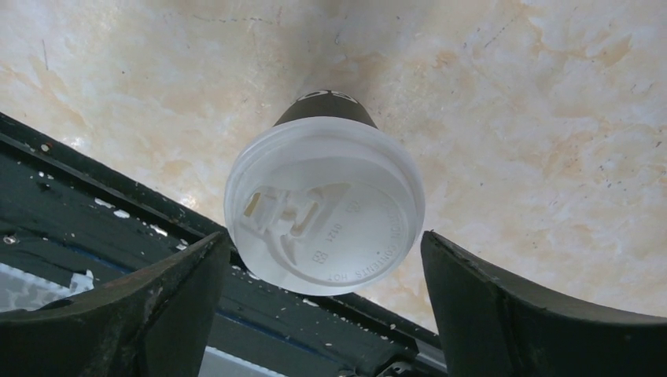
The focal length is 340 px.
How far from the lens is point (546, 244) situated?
0.305 m

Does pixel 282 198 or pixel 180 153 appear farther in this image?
pixel 180 153

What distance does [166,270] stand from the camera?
9.7 cm

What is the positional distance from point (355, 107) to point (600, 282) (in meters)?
0.309

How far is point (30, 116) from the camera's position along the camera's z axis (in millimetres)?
244

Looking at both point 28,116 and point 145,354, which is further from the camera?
point 28,116

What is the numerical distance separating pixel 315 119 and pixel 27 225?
30.1cm

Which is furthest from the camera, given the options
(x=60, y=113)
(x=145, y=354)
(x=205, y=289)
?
(x=60, y=113)

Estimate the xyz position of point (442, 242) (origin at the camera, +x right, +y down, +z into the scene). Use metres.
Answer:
(0.042, 0.020, 0.131)

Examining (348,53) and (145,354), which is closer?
(145,354)

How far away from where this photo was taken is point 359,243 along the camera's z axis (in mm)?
151

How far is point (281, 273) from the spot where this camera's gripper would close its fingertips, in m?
0.035

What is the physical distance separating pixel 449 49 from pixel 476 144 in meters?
0.074

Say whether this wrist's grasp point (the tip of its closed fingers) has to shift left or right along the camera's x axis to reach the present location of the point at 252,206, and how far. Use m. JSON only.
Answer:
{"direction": "left", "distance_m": 0.030}

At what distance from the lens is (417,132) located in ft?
0.824

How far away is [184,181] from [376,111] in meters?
0.160

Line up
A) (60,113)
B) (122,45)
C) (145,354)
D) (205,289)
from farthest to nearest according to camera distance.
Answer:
(60,113) > (122,45) > (205,289) > (145,354)

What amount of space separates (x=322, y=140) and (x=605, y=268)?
336 mm

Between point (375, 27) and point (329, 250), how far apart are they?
148mm

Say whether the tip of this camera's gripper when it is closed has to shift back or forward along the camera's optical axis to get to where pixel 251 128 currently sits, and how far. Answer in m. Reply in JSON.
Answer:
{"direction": "forward", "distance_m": 0.101}

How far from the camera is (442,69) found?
0.750 feet

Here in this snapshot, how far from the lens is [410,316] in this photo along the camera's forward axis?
352 millimetres

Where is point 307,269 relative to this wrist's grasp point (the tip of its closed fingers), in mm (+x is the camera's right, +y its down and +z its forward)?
(-9, 17, 11)

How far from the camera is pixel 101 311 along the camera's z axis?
2.67 inches

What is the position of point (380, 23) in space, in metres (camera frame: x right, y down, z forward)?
(0.029, -0.106, 0.215)

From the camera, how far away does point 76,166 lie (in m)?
0.268

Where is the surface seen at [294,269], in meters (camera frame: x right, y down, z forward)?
(-0.018, 0.037, 0.159)
